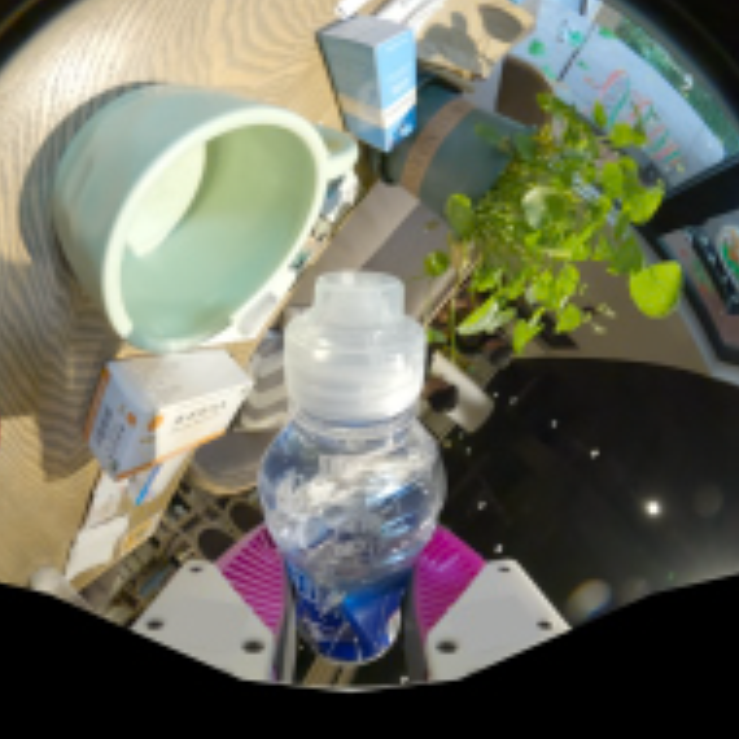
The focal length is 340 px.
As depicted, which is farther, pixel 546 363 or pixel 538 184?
pixel 546 363

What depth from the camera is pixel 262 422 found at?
115.2cm

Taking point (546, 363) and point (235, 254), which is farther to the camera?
point (546, 363)

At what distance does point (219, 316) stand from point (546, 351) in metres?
4.767

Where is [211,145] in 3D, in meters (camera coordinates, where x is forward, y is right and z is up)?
(0.124, -0.074, 0.110)

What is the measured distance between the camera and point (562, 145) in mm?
202

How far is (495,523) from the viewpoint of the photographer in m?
3.384

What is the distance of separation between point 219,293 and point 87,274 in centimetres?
7.3

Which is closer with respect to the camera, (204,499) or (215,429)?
(215,429)

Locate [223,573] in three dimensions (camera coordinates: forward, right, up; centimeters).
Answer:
(8.3, -4.4, -6.2)

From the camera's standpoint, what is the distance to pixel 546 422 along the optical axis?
3520mm

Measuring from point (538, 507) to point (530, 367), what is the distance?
7.073 feet

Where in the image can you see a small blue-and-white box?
[375, 75]

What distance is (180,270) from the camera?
0.457 feet

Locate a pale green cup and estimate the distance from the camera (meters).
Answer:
(188,204), 0.145 meters

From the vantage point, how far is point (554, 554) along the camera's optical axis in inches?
92.28

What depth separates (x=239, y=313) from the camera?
147 millimetres

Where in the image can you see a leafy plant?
(558, 223)

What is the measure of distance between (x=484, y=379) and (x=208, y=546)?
505.8cm

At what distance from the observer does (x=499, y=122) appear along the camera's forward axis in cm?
22.0
